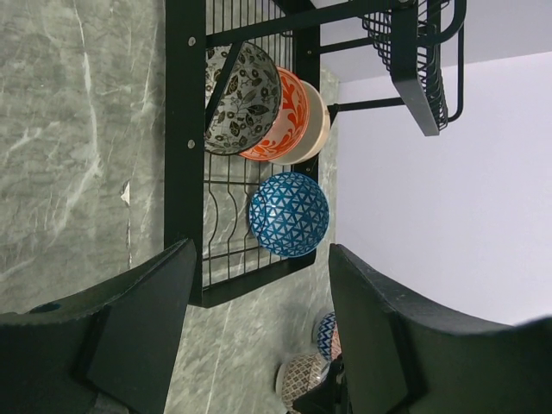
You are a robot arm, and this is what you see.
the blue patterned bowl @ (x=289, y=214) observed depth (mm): 481
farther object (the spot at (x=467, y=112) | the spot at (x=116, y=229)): spot at (x=467, y=112)
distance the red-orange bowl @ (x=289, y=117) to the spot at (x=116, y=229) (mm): 249
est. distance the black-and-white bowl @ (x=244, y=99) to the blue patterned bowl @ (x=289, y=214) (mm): 172
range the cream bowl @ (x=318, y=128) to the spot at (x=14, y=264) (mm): 339
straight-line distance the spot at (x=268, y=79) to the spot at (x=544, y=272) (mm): 684
